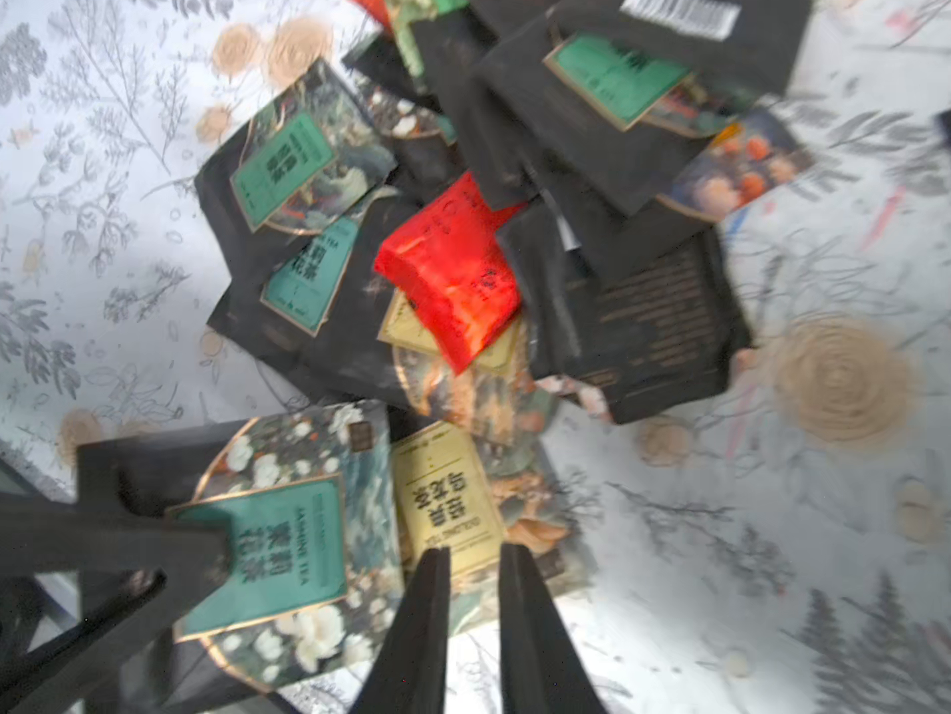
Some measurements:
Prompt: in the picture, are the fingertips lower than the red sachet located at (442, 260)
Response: Yes

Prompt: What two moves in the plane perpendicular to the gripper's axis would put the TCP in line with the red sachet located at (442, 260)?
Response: Left by 1.3cm, up by 3.2cm

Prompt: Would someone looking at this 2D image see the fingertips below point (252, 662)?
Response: No

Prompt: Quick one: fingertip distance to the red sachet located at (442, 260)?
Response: Approximately 9.7cm

